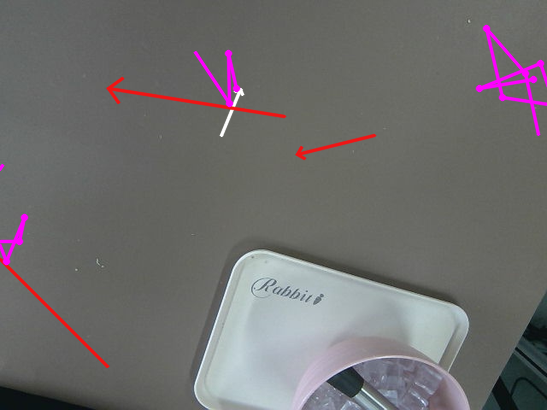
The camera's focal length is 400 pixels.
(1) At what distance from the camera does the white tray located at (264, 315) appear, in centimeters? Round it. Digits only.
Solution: 48
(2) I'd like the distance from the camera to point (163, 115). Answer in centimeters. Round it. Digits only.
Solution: 42
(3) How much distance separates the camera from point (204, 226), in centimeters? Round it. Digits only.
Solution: 45
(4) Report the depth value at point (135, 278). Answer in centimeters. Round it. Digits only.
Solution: 46
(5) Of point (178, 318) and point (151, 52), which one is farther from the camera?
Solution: point (178, 318)
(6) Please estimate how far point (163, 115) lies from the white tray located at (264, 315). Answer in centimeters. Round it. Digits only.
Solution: 26
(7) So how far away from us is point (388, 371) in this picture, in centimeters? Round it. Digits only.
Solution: 46
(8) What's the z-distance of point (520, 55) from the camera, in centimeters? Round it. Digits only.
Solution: 43
